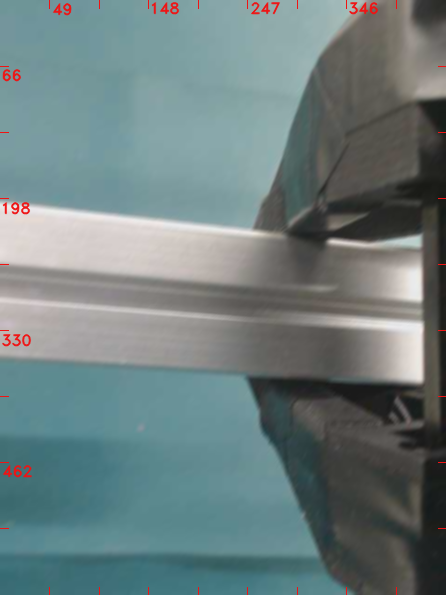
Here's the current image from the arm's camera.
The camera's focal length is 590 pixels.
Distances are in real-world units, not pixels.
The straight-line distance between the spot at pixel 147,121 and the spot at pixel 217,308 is 311 millimetres.
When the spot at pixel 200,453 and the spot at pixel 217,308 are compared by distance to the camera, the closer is the spot at pixel 217,308.
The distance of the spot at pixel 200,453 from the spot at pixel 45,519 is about 109 millimetres.
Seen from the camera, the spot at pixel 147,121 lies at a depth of 398 millimetres.
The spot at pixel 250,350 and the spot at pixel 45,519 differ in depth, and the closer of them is the spot at pixel 250,350.
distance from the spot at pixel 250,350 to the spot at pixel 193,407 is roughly 286 millimetres
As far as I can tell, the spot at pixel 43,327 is 110 millimetres from the camera.
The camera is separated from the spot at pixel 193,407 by 394 millimetres.
